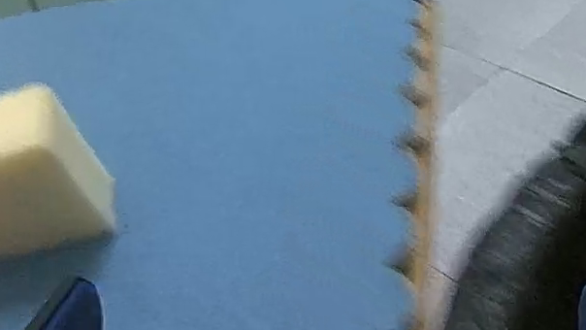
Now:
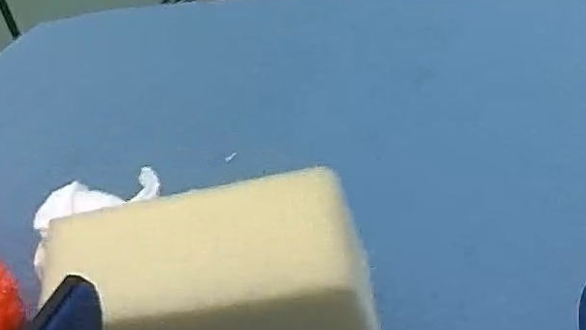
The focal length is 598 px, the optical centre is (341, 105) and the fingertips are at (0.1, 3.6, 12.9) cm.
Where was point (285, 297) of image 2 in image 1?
[9, 157]
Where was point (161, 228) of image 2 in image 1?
out of view
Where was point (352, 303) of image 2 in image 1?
[61, 168]
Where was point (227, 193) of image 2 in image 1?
out of view
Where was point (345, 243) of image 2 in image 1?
[53, 124]
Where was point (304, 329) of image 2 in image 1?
[40, 196]
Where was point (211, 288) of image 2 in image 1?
out of view
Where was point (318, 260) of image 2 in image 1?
[31, 132]
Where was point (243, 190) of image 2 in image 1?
out of view
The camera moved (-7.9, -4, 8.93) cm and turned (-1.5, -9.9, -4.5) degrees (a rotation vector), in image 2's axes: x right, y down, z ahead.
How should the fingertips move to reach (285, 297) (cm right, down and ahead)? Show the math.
In image 1: (9, 157)
Lens distortion: large, but it has little effect on this depth
Without the rotation = (9, 157) rotated by (1.5, 9.9, 4.5) degrees = (132, 118)
Parallax in y = 118 - 297 = -179 px
Pixels from centre = 118 - 105 = 13 px
Depth = (focal length × move down - pixels from centre × move ahead) / parallax = (598 × (-4) - 13 × 8.93) / (-179) = (-2392 - 116.09) / (-179) = -2508.09 / (-179) = 14.0 cm
Right of the camera ≈ -1.3 cm
Down from the camera ≈ 4.7 cm
Offset = (right, down, depth) - fingertips = (-1.3, 4.7, 14.0) - (0.1, 3.6, 12.9) = (-1.4, 1.1, 1.1) cm
Between the fingers? maybe
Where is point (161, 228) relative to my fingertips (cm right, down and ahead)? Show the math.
In image 1: out of view, so can't triangulate
Depth ≈ 15.3 cm
Right of the camera ≈ -4.8 cm
Down from the camera ≈ 3.3 cm
Offset = (right, down, depth) - fingertips = (-4.8, 3.3, 15.3) - (0.1, 3.6, 12.9) = (-4.9, -0.3, 2.4) cm
Between the fingers? no
